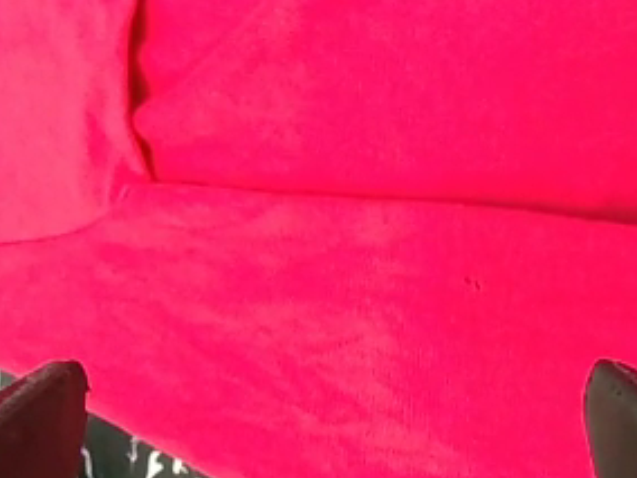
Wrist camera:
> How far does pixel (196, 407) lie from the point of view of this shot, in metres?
0.301 metres
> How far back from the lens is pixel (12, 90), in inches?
15.4 inches
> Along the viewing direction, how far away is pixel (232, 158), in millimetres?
289 millimetres
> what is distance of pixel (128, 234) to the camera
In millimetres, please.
327 millimetres
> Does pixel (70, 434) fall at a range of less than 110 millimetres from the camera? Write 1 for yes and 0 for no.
0
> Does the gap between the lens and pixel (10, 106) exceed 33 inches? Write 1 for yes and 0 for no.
0
